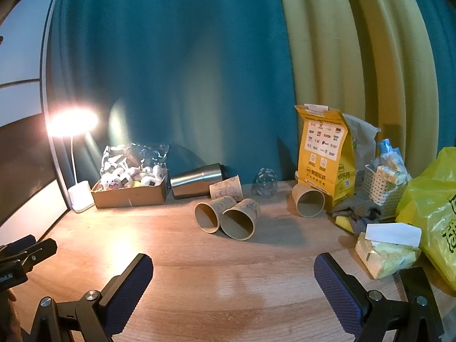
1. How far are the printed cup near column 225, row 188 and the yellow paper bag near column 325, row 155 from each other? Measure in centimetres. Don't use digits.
twenty-seven centimetres
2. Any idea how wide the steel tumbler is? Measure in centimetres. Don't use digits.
eight centimetres
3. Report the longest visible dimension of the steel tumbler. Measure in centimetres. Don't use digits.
sixteen centimetres
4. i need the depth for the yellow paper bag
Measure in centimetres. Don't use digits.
forty-two centimetres
